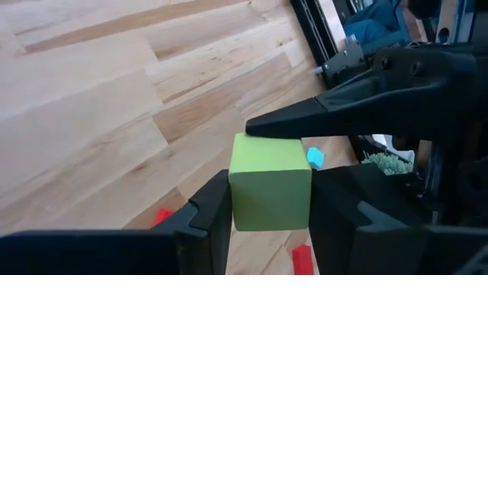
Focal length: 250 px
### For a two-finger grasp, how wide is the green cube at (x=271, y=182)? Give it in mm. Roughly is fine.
around 29 millimeters

